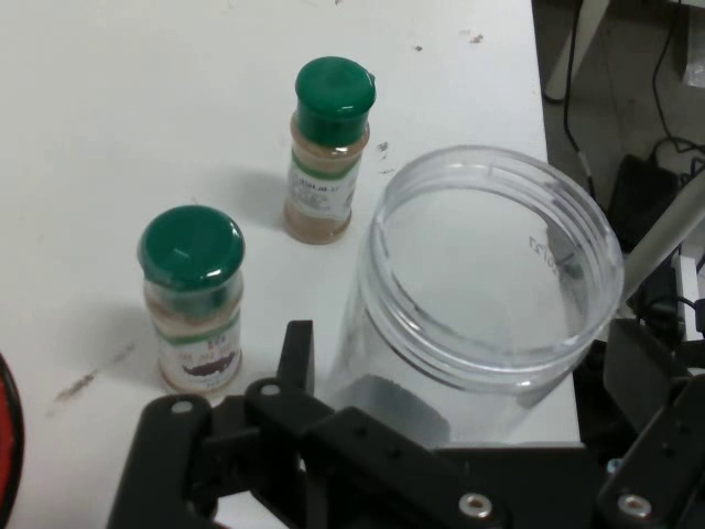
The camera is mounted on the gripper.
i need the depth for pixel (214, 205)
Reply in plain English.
Looking through the camera, pixel (214, 205) is about 37.5 cm away.
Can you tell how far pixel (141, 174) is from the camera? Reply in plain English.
From the viewpoint of this photo, pixel (141, 174) is 38.0 cm away.
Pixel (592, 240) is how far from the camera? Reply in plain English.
The scene depth at pixel (592, 240) is 16.9 cm.
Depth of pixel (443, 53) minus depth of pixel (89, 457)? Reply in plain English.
The depth of pixel (443, 53) exceeds that of pixel (89, 457) by 18.0 cm.
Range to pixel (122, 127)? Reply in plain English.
The camera sees pixel (122, 127) at a depth of 39.7 cm.
